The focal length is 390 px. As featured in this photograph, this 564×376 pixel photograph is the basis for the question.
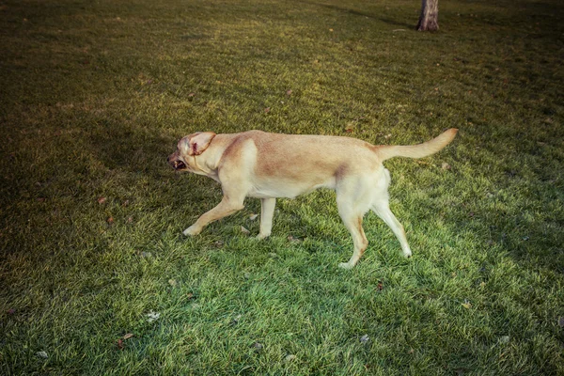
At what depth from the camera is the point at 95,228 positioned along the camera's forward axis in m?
4.48

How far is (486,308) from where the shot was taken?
3689 mm

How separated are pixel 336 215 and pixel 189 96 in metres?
5.32

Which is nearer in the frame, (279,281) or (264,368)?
(264,368)

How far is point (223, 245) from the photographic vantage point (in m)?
4.44

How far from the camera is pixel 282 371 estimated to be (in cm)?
300

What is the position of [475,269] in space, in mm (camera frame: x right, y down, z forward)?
(2073, 872, 4191)

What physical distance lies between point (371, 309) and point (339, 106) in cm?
604

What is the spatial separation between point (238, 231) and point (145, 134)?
3334 millimetres

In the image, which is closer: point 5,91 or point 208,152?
point 208,152

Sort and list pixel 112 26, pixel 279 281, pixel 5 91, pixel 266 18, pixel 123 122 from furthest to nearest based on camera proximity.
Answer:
pixel 266 18 > pixel 112 26 > pixel 5 91 > pixel 123 122 > pixel 279 281

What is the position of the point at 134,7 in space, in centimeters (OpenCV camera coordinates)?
(-753, -926, 1998)

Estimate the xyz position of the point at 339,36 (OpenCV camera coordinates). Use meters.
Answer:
(2.37, -6.22, 16.02)

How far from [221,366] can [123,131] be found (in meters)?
5.29

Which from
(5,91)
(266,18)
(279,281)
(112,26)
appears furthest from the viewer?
(266,18)

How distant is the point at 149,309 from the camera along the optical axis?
3504 millimetres

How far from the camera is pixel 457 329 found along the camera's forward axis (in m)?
3.44

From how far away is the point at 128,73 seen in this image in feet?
33.6

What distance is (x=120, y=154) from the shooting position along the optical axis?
628cm

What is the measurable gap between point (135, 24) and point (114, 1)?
646cm

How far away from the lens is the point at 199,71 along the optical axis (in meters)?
10.6

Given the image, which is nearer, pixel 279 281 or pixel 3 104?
pixel 279 281

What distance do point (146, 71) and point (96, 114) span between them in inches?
127
